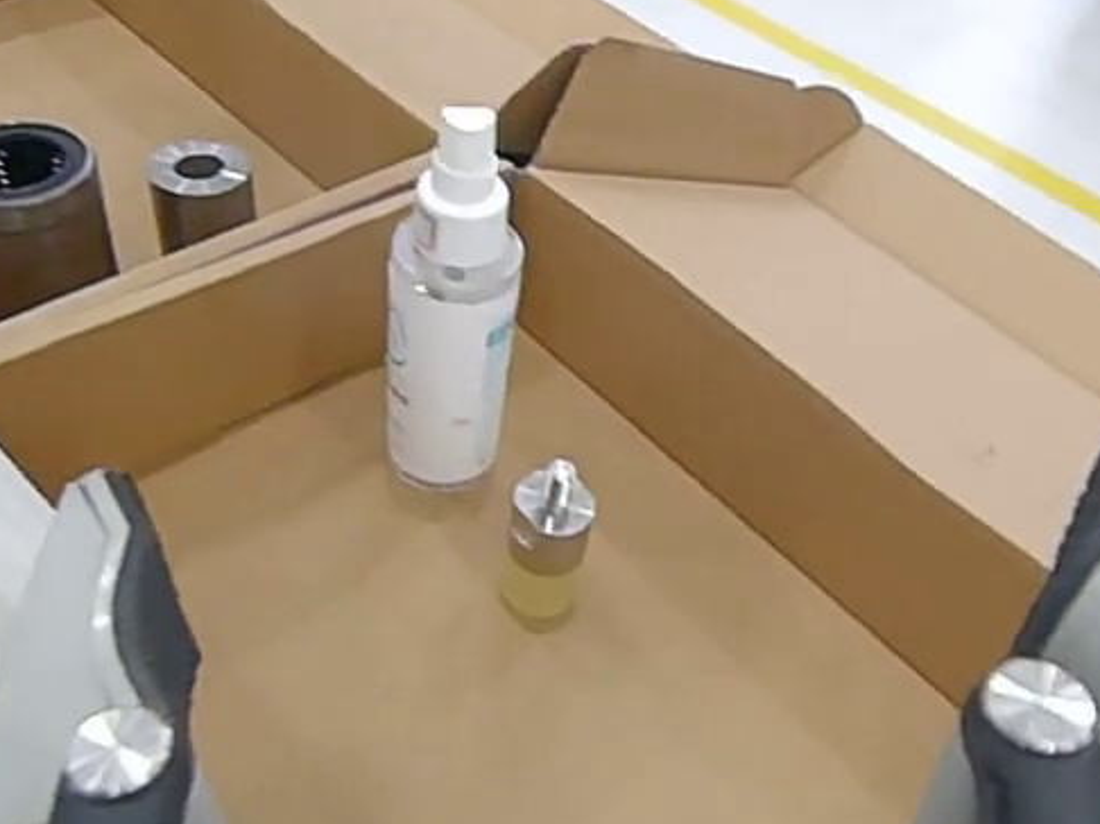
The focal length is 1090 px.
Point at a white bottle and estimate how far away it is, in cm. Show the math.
Pixel: (456, 252)
Edges: (390, 289), (517, 306)
Size in the image = √((517 - 390)² + (306 - 289)²) = 128 px
True size ≈ 3.8 cm
Distance = focal length · true size / size in the image = 1090 · 3.8 / 128 = 32.4 cm
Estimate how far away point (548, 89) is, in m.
0.419
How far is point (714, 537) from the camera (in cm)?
39.2
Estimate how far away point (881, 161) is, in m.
0.575
